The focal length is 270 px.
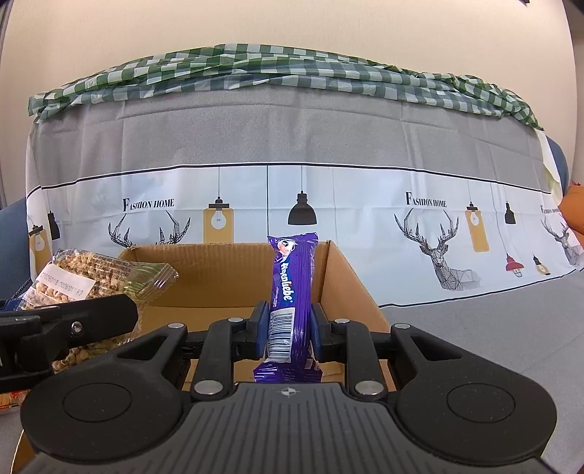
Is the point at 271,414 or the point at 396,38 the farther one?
the point at 396,38

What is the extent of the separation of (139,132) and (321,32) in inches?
21.91

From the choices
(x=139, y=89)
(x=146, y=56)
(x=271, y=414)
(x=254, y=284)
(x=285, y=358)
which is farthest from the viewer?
(x=146, y=56)

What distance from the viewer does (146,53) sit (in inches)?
21.23

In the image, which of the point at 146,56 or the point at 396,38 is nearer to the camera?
the point at 146,56

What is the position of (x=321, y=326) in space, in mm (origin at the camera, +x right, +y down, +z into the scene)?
(12, 32, 103)

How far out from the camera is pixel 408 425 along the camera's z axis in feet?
0.14

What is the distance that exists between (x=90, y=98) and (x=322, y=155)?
53.7cm

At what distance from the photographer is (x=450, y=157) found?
1.918 feet

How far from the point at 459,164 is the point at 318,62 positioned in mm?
436

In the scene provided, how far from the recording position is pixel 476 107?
58.4 centimetres

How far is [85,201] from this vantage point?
0.48m

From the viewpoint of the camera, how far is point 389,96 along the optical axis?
54.4 centimetres

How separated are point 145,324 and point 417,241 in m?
0.54

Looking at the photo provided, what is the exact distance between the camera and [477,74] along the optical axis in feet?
2.19

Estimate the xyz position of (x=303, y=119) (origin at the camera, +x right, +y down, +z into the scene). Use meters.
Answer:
(0.030, -0.263, 0.529)

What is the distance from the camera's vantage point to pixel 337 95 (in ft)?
1.75

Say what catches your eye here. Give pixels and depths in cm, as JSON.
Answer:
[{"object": "peanut bag", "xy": [91, 277], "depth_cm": 12.3}, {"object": "printed deer cloth", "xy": [292, 146], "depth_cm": 53.3}, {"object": "purple Alpenliebe candy roll", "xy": [292, 288], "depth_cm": 14.0}]
